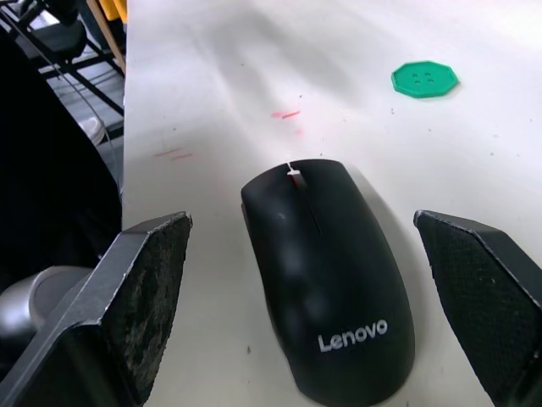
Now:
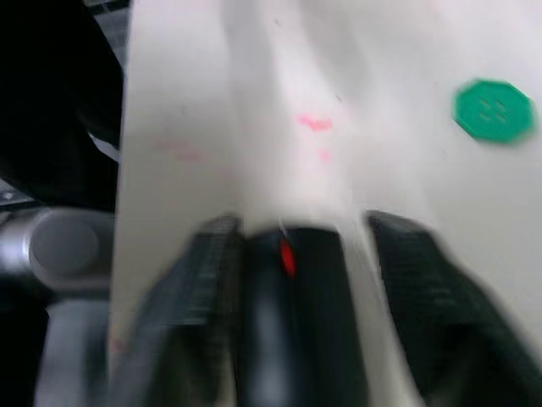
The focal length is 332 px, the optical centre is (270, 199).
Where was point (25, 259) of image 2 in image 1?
[27, 315]
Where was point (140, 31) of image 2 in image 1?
[133, 93]
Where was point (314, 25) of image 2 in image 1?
[272, 62]
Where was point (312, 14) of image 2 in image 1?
[269, 57]
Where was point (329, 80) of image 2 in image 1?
[291, 89]
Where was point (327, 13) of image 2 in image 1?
[280, 55]
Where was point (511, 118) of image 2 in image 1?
[439, 78]
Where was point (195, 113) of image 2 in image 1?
[185, 129]
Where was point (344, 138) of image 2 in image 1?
[312, 119]
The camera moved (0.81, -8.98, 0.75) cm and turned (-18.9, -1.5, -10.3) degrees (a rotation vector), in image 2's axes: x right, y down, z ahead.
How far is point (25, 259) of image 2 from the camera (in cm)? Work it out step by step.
Same point in image 1: (27, 315)
Lens distortion: small
Without the rotation = (27, 315) rotated by (18.9, 1.5, 10.3) degrees = (42, 159)
Disparity in y = 159 − 259 = -100 px
Pixels from centre = 159 − 199 = -40 px
Depth = (focal length × move down − pixels from centre × move ahead) / disparity = (332 × (-8.98) − (-40) × 0.75) / (-100) = (-2981.36 − (-30)) / (-100) = -2951.36 / (-100) = 29.5 cm
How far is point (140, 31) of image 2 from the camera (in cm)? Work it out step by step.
Same point in image 1: (133, 93)
Lens distortion: small
Without the rotation = (133, 93) rotated by (18.9, 1.5, 10.3) degrees = (153, -74)
Disparity in y = -74 − 31 = -105 px
Pixels from centre = -74 − 199 = -273 px
Depth = (focal length × move down − pixels from centre × move ahead) / disparity = (332 × (-8.98) − (-273) × 0.75) / (-105) = (-2981.36 − (-204.75)) / (-105) = -2776.61 / (-105) = 26.4 cm
